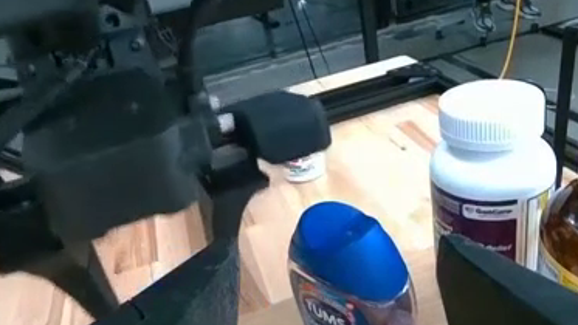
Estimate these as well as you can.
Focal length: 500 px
Input: Is it the white bottle at x=495, y=158 or the blue-capped bottle at x=349, y=276 that is farther from the gripper's fingertips?
Output: the white bottle
Input: Pretend the robot grabs the white cap at x=491, y=109 and brings it to the blue-capped bottle at x=349, y=276. Does the gripper carry it left or right in the frame?
Output: left
Input: If the robot picked up the blue-capped bottle at x=349, y=276, which way would it have to carry it in the image to reach the white cap at x=491, y=109, down or up?
Output: up
